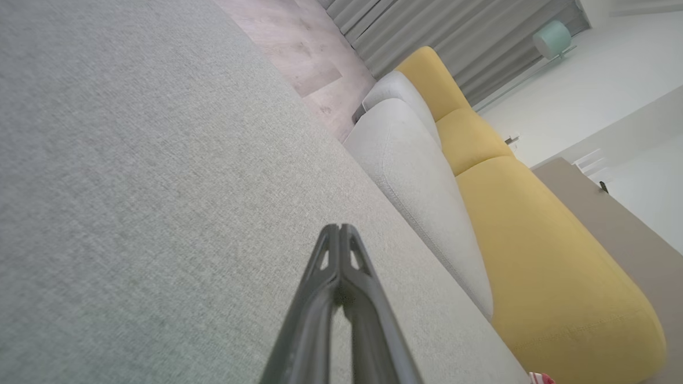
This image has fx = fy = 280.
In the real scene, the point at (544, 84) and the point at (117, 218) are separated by 3.28 m, point to point.
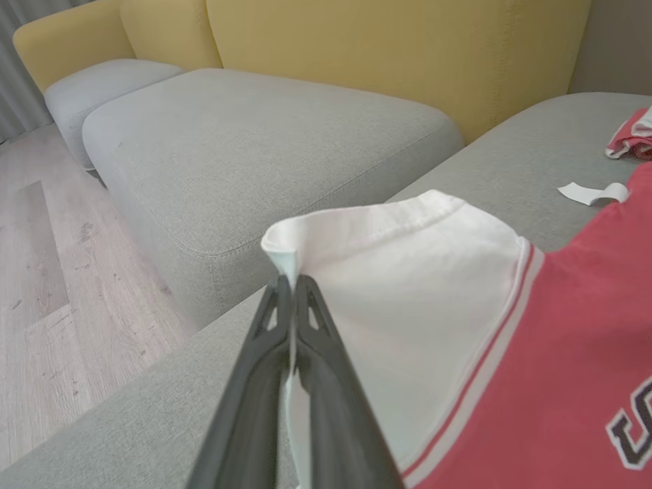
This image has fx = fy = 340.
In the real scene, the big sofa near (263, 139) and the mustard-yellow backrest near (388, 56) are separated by 0.35 m, point to point.
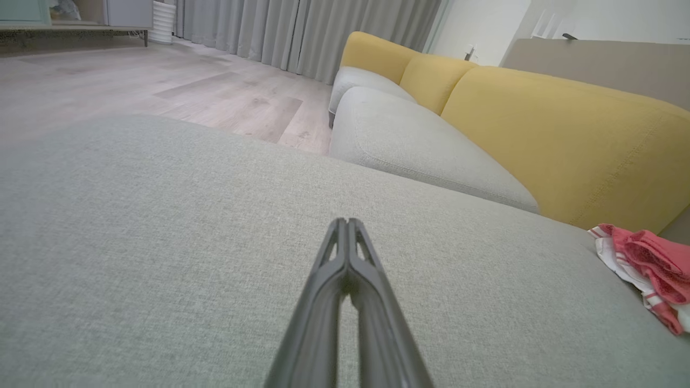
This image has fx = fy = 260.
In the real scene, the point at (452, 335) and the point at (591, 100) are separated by 0.90 m, point to point.
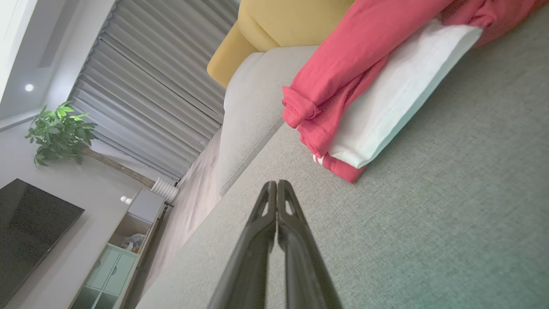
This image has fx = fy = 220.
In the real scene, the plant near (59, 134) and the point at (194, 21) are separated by 2.25 m, point to point.
